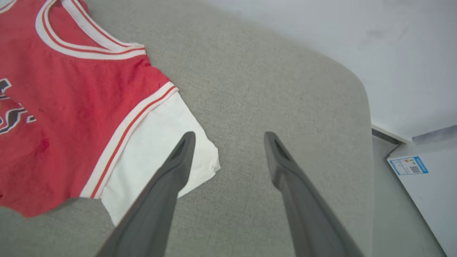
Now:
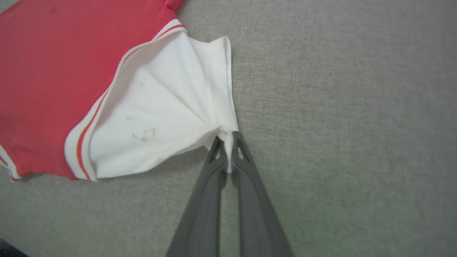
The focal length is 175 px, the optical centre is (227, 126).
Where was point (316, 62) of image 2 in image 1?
[232, 188]
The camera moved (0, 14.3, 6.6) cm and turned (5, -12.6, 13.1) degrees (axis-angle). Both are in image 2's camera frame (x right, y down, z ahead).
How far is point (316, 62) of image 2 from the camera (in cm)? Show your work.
Same point in image 1: (232, 188)
Lens distortion: small
Without the rotation = (232, 188) rotated by (-5, 12.6, -13.1) degrees = (289, 201)
Disparity in y = 201 − 62 = 139 px
Pixels from centre = 201 − 126 = 75 px
Depth = (focal length × move down − pixels from centre × move ahead) / disparity = (175 × 14.3 − 75 × 6.6) / 139 = (2502.5 − 495) / 139 = 2007.5 / 139 = 14.4 cm
